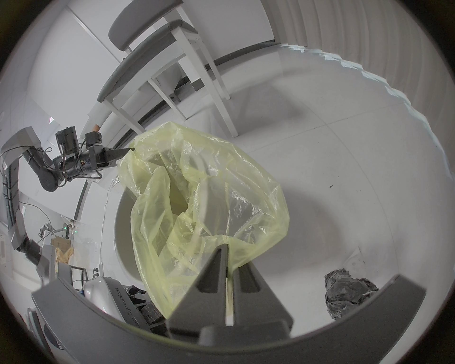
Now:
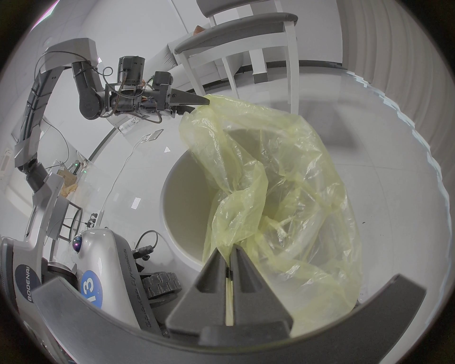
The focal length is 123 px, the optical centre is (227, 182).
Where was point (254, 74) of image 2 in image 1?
[191, 83]
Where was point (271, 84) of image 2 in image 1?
[207, 87]
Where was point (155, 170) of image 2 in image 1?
hidden
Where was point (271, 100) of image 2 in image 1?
[211, 102]
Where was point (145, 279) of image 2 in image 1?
[143, 309]
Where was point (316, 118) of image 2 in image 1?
[255, 102]
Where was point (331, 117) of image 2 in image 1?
[270, 95]
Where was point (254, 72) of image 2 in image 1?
[191, 81]
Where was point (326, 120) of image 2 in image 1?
[265, 100]
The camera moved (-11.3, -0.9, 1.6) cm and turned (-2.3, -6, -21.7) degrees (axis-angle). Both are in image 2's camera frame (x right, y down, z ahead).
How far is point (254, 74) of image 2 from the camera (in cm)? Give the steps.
Match in image 1: (191, 83)
Lens distortion: too large to triangulate
Depth ≈ 89.1 cm
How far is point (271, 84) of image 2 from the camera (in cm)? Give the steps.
Match in image 1: (207, 87)
Lens distortion: too large to triangulate
Depth ≈ 87.3 cm
